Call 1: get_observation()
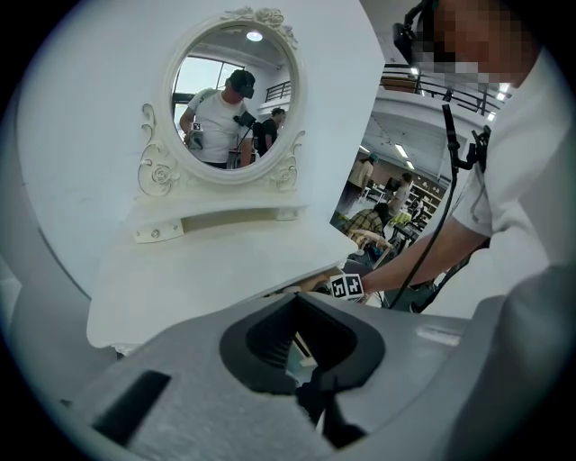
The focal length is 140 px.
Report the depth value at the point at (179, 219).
The point at (179, 219) sits about 371 mm away.
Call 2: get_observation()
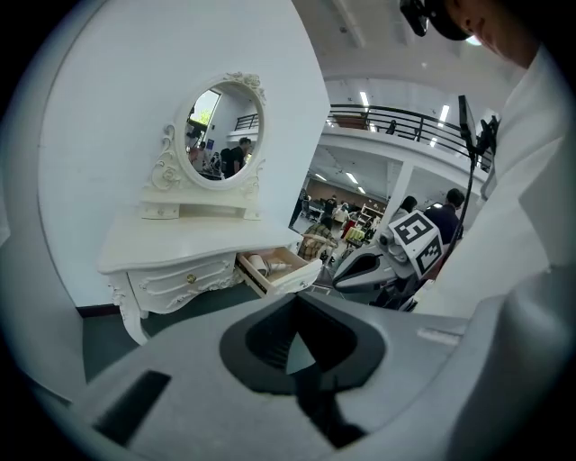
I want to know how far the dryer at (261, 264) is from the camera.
The camera is 610 mm from the dryer at (261, 264).
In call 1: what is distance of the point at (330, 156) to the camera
Its depth is about 791 mm.
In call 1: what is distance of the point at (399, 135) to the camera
3001 mm from the camera.
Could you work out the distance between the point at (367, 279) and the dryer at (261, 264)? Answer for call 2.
Just about 495 mm.
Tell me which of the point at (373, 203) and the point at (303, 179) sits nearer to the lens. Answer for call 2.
The point at (303, 179) is closest.
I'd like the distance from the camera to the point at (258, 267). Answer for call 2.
It's 579 mm away.
